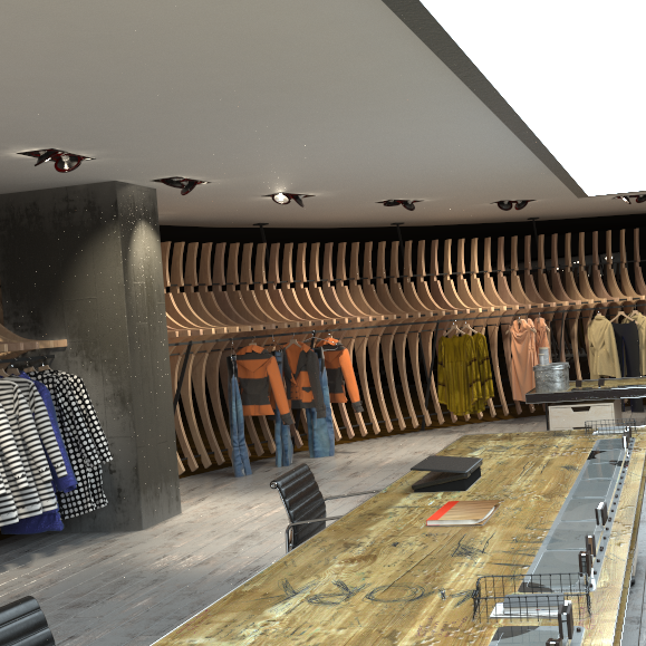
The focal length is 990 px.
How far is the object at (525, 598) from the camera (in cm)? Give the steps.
Opposite edges: (472, 598), (589, 593)
Physical size ≈ 30.5 cm
Size in the image = √((589 - 472)² + (598 - 593)²) = 117 px
Depth = focal length · physical size / size in the image = 990 · 30.5 / 117 = 258.1 cm
